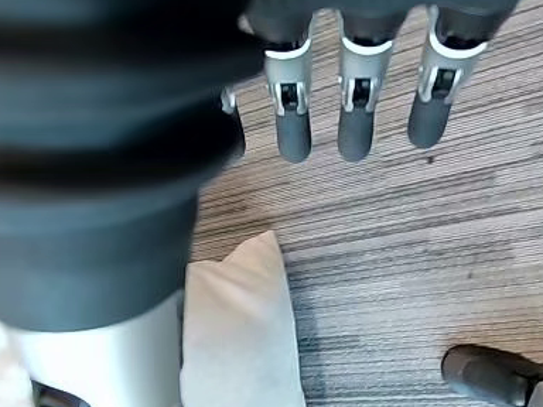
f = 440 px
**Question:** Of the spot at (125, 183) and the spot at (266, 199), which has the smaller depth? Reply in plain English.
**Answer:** Going with the spot at (125, 183).

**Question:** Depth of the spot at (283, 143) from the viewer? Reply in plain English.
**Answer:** Maybe 18.4 cm.

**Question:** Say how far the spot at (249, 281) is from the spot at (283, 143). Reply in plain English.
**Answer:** About 43.8 cm.

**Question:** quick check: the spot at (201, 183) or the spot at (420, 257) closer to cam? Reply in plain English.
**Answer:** The spot at (201, 183) is nearer.

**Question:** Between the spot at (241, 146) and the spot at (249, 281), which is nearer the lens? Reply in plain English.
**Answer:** Pretty sure it's the spot at (241, 146).

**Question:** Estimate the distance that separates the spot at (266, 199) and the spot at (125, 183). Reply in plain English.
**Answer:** About 61.5 cm apart.

